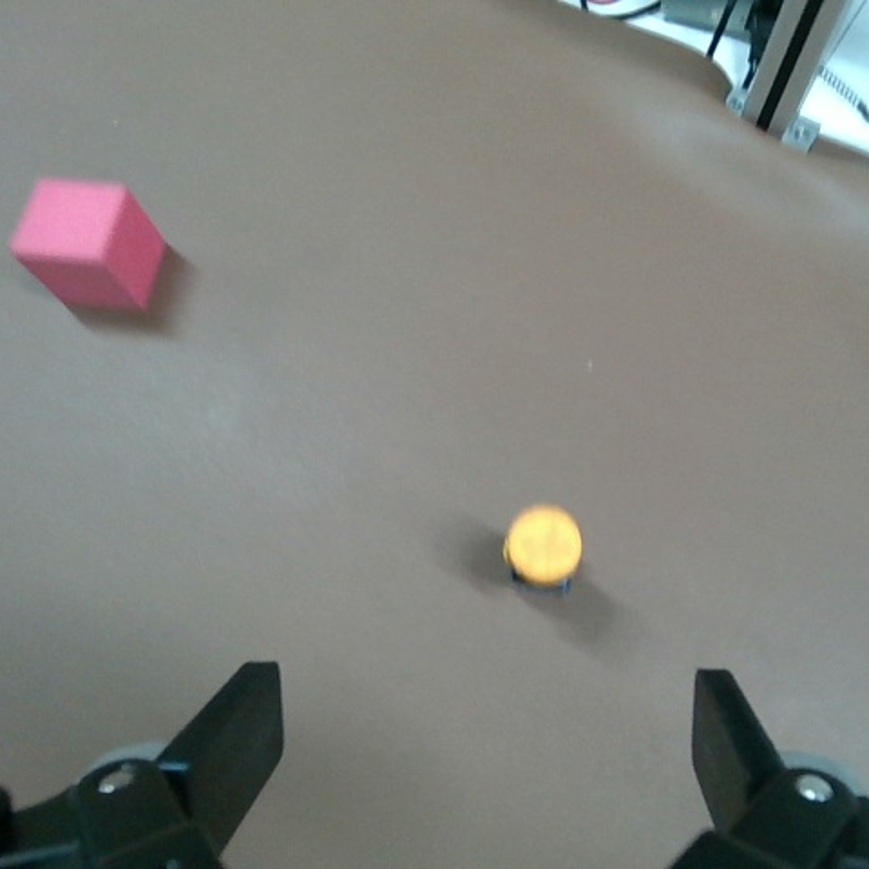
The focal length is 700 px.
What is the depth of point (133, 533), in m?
0.43
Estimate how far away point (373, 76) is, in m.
0.58
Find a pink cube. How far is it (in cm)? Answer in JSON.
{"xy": [85, 239], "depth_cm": 44.4}
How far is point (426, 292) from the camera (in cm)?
50.3
